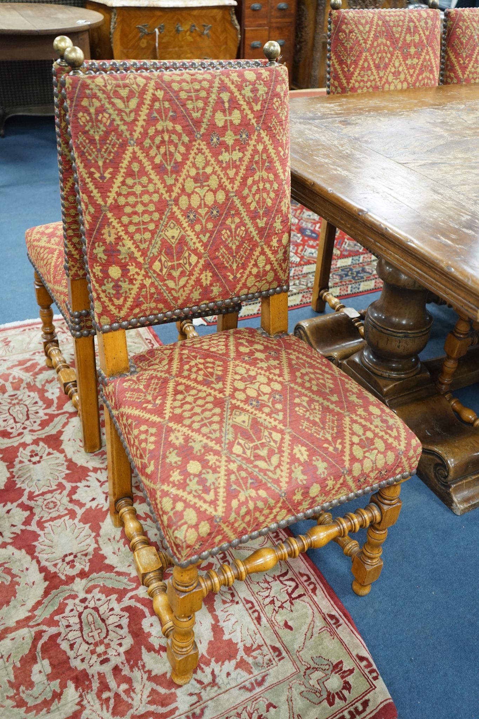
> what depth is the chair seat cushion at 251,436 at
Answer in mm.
~1458 mm
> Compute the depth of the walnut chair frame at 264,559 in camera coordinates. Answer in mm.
~1502 mm
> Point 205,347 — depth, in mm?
~1660 mm
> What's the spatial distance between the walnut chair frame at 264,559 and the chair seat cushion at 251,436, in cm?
~22.3 cm
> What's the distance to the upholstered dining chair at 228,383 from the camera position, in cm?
~156.0 cm
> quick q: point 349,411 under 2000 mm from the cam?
Yes
